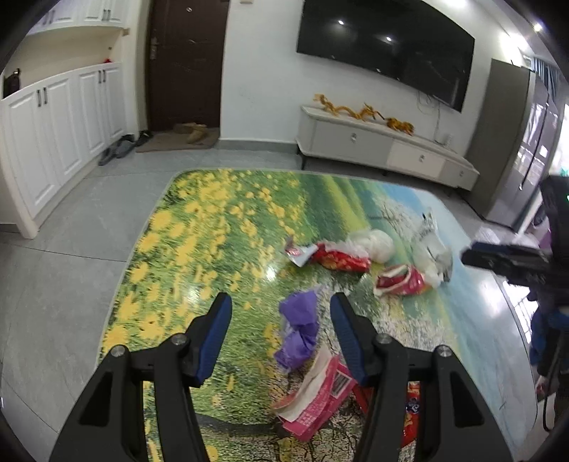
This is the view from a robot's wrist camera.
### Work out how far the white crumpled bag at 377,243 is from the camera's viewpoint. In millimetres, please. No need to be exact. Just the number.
244

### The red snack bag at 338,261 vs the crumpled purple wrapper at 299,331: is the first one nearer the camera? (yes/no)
no

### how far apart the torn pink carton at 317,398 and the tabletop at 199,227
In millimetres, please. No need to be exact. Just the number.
233

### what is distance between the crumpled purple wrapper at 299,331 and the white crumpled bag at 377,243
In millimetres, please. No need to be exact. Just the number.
147

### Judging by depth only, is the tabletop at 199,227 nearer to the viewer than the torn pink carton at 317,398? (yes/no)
no

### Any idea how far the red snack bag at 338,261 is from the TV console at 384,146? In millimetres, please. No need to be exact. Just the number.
1464

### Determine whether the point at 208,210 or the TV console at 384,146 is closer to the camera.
point at 208,210

